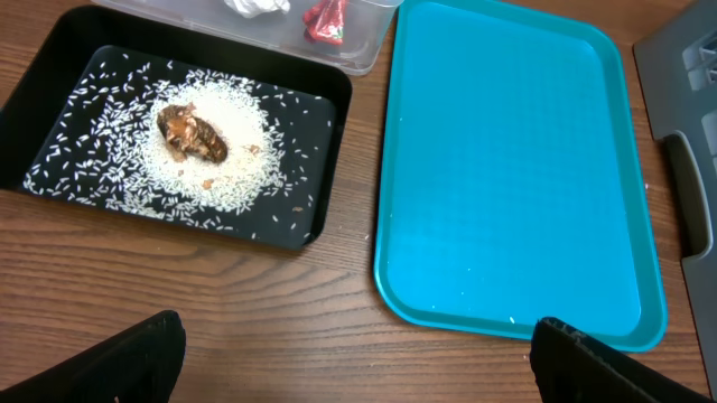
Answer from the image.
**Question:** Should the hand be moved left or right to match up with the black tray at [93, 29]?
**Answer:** left

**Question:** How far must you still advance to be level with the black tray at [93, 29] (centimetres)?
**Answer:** 30.9

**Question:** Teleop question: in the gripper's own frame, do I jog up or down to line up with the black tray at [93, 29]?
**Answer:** up

